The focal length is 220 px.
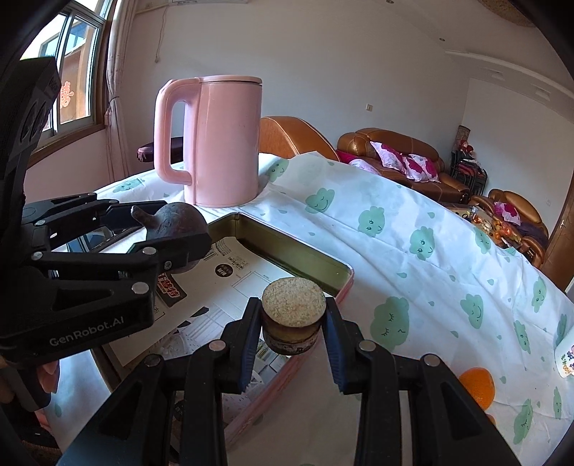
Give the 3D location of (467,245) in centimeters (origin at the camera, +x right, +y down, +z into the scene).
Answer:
(29.2, -0.3, 27.5)

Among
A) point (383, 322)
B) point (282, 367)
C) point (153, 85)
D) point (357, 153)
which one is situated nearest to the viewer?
point (282, 367)

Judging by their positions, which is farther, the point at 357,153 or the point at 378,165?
the point at 357,153

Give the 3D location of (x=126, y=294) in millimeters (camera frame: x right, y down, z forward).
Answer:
(-58, 17, 61)

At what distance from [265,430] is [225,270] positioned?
0.535ft

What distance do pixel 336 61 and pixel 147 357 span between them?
112.49 inches

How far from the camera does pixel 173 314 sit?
0.569 ft

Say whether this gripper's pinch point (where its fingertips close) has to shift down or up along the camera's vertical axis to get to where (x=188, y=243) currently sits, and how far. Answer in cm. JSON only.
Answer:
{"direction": "up", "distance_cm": 3.8}

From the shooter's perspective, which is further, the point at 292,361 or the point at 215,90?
the point at 215,90

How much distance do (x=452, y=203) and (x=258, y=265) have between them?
3.172m

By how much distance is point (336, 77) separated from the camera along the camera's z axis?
1953 millimetres

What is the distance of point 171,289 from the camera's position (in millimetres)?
191

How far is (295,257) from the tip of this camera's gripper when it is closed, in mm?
101

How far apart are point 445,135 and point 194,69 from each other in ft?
13.309

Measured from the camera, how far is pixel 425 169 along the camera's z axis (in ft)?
7.732

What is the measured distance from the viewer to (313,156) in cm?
40.7

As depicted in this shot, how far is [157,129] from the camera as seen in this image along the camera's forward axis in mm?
231

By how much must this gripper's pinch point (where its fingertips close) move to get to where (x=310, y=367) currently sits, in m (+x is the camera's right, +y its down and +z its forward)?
(0.015, 0.059, 0.026)

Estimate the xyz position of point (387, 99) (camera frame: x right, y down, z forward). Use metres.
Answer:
(1.324, -2.003, 2.277)

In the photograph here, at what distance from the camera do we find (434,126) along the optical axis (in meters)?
2.729

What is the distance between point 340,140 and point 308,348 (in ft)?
8.939

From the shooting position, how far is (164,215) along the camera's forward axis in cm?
12.3

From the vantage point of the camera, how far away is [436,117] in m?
2.628

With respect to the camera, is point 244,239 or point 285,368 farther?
point 244,239

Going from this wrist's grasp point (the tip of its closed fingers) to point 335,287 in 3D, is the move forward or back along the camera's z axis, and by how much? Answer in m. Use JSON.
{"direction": "forward", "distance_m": 0.082}

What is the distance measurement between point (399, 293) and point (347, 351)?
7.29 inches

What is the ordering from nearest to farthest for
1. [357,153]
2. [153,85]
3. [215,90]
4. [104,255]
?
1. [104,255]
2. [215,90]
3. [153,85]
4. [357,153]
